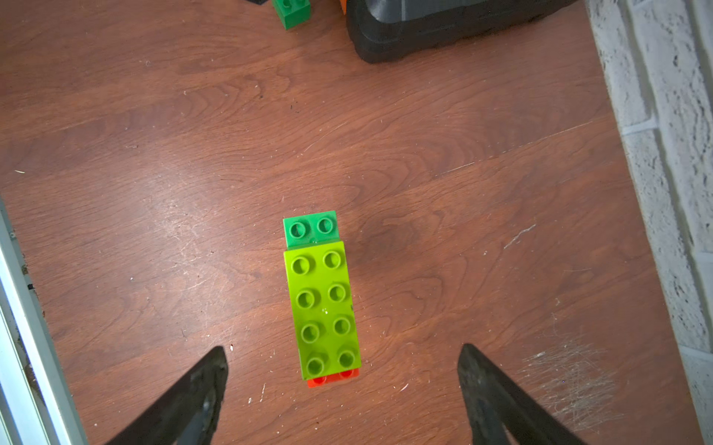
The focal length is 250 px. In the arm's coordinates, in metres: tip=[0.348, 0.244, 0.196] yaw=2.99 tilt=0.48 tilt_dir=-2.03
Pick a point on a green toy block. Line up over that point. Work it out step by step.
Green toy block: pixel (322, 308)
Going straight down, the gripper lands at: (335, 322)
Error right in the picture ≈ -0.007 m
Error up in the picture ≈ 0.007 m
Picture right, in the arm's axes = (cos(yaw), sin(yaw)) = (cos(2.99), sin(2.99)) = (-0.989, 0.151)
Picture up, in the arm's axes = (-sin(yaw), cos(yaw)) = (-0.151, -0.989)
Move = error right * picture right + error up * picture up = -0.007 * (-0.989, 0.151) + 0.007 * (-0.151, -0.989) = (0.006, -0.008) m
New position = tip + move = (0.348, 0.244) + (0.006, -0.008) = (0.354, 0.236) m
Length of the move = sqrt(0.006^2 + (-0.008)^2) = 0.010 m
Lined up before the move (within 0.02 m)? 0.010 < 0.02, so yes
